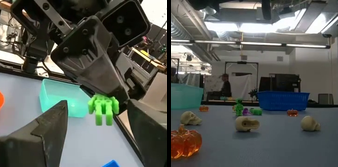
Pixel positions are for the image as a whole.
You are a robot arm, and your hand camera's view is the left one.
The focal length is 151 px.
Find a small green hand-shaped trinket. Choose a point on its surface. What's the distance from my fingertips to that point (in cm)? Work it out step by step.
Where the fingertips would meet: pixel (96, 108), depth ≈ 10.9 cm
Small green hand-shaped trinket: pixel (103, 105), depth ≈ 11.1 cm
Forward = object depth - fingertip depth = 11.1 - 10.9 = 0.2 cm
Right of the fingertips ≈ 0.5 cm
Down from the fingertips ≈ -0.2 cm
Total distance = sqrt(forward^2 + right^2 + down^2) = sqrt(0.2^2 + 0.5^2 + (-0.2)^2) = 0.6 cm
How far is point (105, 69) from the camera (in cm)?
13.1
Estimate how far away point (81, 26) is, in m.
0.137
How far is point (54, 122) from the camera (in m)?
0.073
